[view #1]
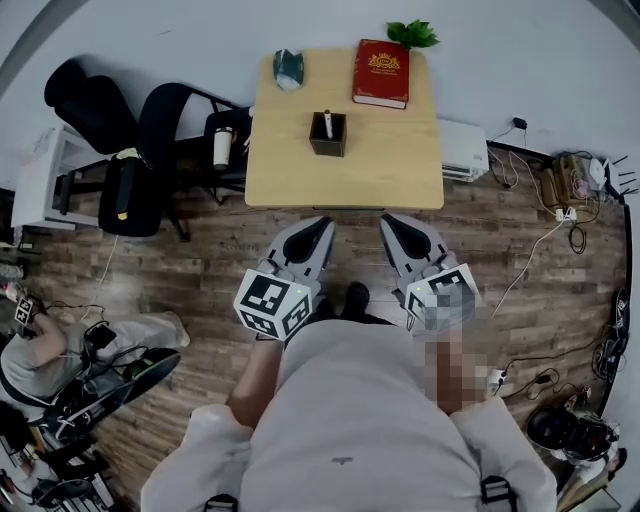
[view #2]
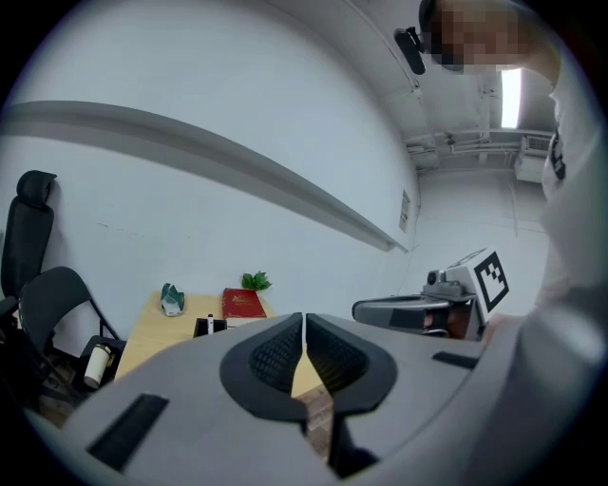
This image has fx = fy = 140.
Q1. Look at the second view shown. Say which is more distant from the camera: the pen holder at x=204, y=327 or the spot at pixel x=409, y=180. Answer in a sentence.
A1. Seen from the camera, of the pen holder at x=204, y=327 and the spot at pixel x=409, y=180 the further one is the spot at pixel x=409, y=180.

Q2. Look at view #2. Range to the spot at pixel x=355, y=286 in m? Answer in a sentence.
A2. The camera sees the spot at pixel x=355, y=286 at a depth of 1.53 m.

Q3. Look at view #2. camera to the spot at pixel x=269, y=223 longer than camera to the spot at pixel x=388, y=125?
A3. No

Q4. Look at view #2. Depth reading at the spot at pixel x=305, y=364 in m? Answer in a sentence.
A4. In camera coordinates, the spot at pixel x=305, y=364 has a depth of 0.44 m.

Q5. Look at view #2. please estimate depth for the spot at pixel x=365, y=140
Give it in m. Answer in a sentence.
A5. The spot at pixel x=365, y=140 appears at a camera distance of 1.09 m.

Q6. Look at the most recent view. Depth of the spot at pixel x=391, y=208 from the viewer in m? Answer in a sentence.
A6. The camera is separated from the spot at pixel x=391, y=208 by 1.53 m.

